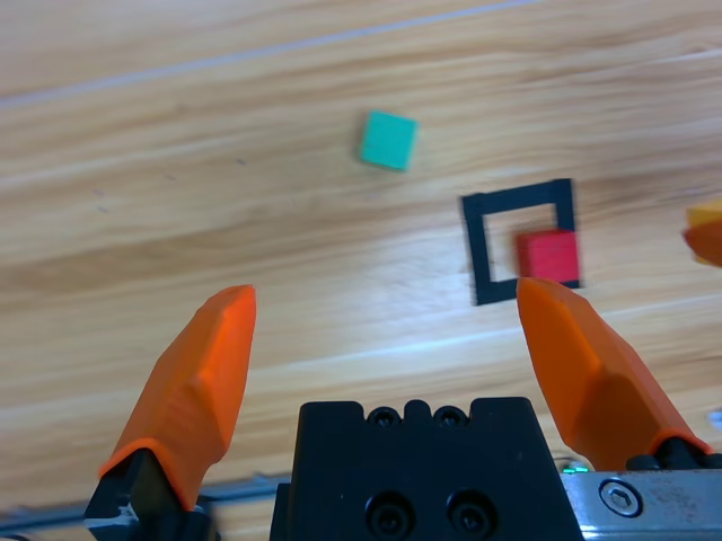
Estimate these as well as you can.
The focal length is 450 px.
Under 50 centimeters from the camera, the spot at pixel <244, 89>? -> yep
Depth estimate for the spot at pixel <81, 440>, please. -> 44.2 centimeters
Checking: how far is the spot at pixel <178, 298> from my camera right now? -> 41.9 centimeters
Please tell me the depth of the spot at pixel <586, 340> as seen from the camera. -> 10.1 centimeters
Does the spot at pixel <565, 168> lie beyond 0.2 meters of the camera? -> yep
